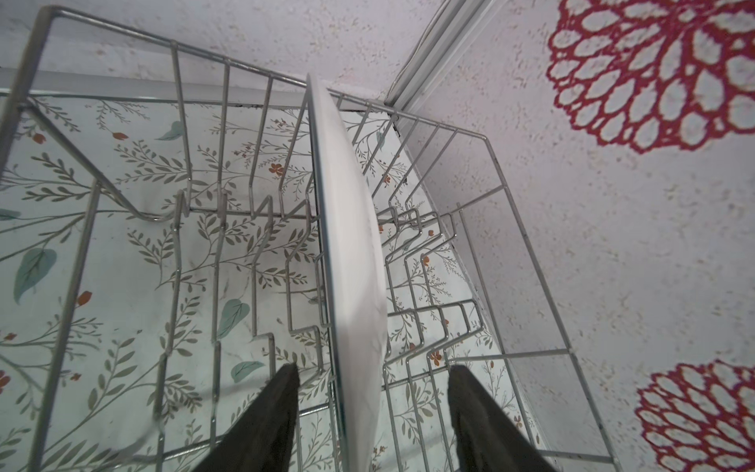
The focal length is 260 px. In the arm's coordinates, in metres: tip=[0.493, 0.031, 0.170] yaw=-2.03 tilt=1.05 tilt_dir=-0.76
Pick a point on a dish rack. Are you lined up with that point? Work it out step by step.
Dish rack: at (431, 323)
Spot straight below the gripper: (287, 385)
Gap right in the image ≈ 0.156 m
Gap up in the image ≈ 0.059 m
Image right, in the arm's axes = (cos(yaw), sin(yaw)) = (cos(-2.03), sin(-2.03)) = (-0.443, -0.896)
Image up, in the arm's axes = (-sin(yaw), cos(yaw)) = (0.896, -0.443)
Move = gap right × image right + gap up × image up = 0.156 × (-0.443, -0.896) + 0.059 × (0.896, -0.443) = (-0.016, -0.166) m
Goal = tip + move = (0.493, 0.031) + (-0.016, -0.166) = (0.477, -0.135) m
Length of the move = √((-0.016)² + (-0.166)²) = 0.167 m
Lined up (within 0.02 m)? 0.167 ≥ 0.02, so no
